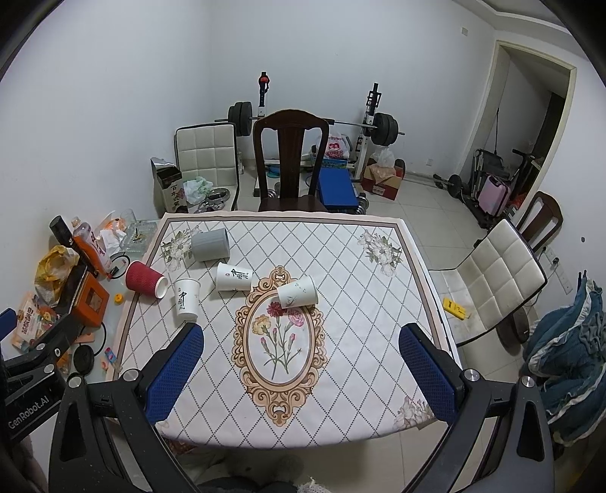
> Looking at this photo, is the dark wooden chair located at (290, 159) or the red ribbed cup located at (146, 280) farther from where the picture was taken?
dark wooden chair
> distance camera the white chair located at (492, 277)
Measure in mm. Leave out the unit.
860
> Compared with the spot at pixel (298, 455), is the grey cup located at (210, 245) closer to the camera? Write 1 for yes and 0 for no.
1
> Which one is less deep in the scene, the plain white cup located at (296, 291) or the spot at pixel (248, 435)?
spot at pixel (248, 435)
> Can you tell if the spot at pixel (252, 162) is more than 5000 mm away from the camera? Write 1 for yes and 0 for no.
0
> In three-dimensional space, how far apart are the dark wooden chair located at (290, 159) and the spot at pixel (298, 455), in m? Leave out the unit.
1.585
